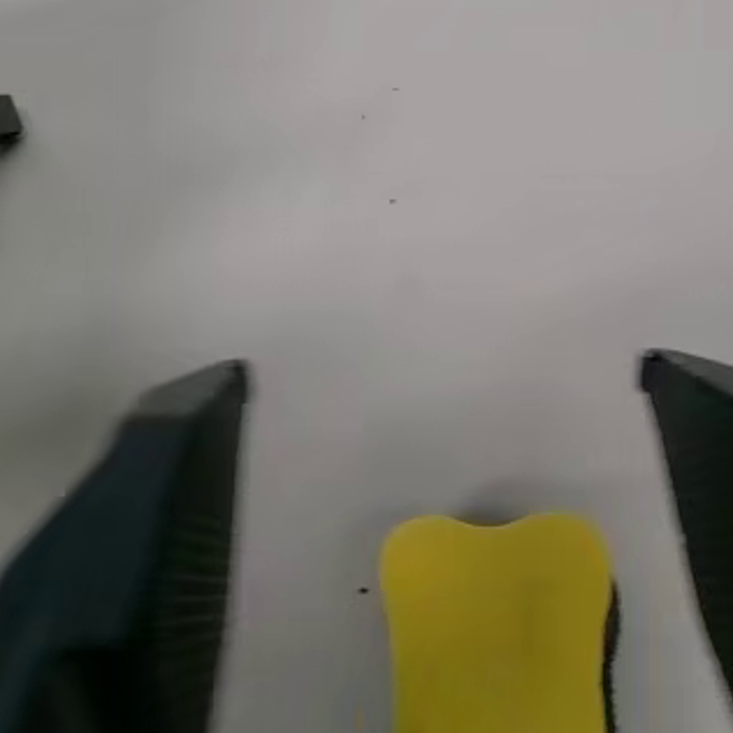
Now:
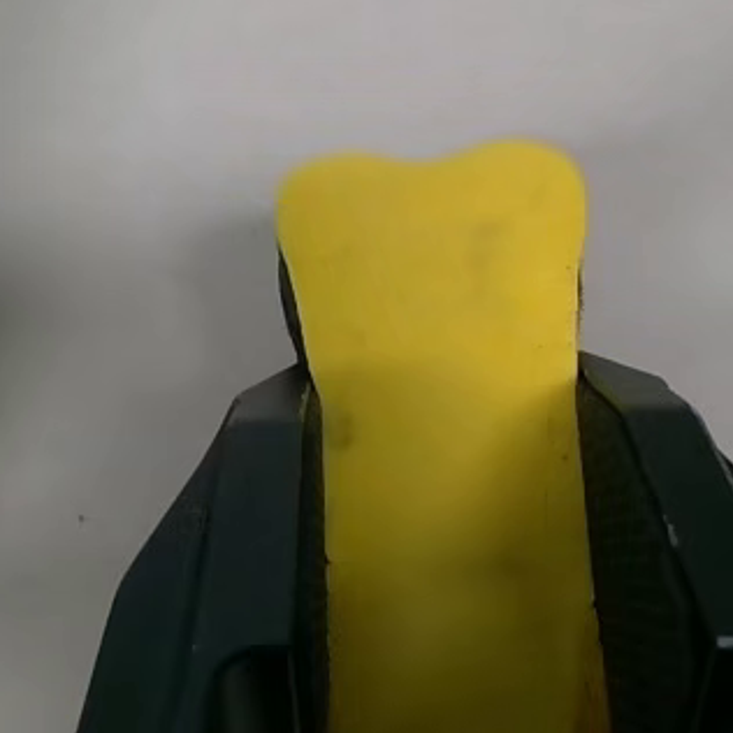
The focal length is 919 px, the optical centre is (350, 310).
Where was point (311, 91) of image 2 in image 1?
[348, 360]
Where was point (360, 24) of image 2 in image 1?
[392, 299]
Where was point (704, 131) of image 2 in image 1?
hidden
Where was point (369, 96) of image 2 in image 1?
[397, 365]
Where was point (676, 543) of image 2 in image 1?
on the gripper
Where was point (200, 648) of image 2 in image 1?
on the gripper
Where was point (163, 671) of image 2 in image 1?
on the gripper
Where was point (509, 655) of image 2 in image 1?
out of view
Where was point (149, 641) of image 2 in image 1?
on the gripper
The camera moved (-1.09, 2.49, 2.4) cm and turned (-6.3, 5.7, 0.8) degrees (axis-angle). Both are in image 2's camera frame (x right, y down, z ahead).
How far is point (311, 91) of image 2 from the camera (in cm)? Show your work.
In image 1: (348, 360)
Lens distortion: small
Corrected for the turn = (348, 360) rotated by (6.3, -5.7, -0.8) degrees = (256, 259)
Parallax in y = 259 − 91 = 168 px
Pixels from centre = 259 − 310 = -51 px
Depth = (focal length × move down − pixels from centre × move ahead) / parallax = (919 × 2.49 − (-51) × 2.4) / 168 = (2288.31 − (-122.4)) / 168 = 2410.71 / 168 = 14.3 cm
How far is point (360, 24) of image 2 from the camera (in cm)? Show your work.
In image 1: (392, 299)
Lens distortion: small
Corrected for the turn = (392, 299) rotated by (6.3, -5.7, -0.8) degrees = (300, 197)
Parallax in y = 197 − 24 = 173 px
Pixels from centre = 197 − 310 = -113 px
Depth = (focal length × move down − pixels from centre × move ahead) / parallax = (919 × 2.49 − (-113) × 2.4) / 173 = (2288.31 − (-271.2)) / 173 = 2559.51 / 173 = 14.8 cm
